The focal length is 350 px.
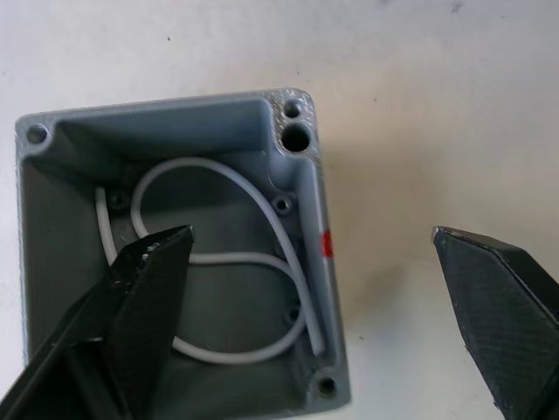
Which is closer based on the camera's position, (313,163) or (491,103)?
(313,163)

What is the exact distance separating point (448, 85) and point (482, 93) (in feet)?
0.044

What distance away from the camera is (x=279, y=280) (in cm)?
11.3

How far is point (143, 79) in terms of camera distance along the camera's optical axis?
0.127 meters

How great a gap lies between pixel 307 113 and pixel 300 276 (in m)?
0.047

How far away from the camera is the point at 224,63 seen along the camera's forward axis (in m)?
0.129

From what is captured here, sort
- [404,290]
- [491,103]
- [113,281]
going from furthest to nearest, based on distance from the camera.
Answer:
[491,103]
[404,290]
[113,281]

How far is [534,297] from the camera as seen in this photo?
0.063m

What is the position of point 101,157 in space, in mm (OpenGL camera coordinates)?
(-52, 16, -101)

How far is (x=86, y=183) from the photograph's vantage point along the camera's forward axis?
0.105 m

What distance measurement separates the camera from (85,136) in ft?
0.298

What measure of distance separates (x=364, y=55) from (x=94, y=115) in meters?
0.098

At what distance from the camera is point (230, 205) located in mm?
116

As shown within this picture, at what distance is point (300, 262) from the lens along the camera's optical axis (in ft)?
0.348

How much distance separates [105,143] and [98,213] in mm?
25

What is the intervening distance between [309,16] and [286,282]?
3.98 inches

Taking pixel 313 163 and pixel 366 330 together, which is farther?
pixel 366 330

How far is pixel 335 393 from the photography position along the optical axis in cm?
8.0

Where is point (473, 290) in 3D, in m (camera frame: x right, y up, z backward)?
(0.047, -0.019, -0.081)

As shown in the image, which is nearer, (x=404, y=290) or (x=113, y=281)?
(x=113, y=281)

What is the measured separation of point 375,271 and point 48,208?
0.311 ft

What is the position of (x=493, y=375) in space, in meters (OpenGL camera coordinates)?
(0.047, -0.037, -0.075)

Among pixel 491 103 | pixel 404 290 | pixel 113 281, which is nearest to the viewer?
pixel 113 281
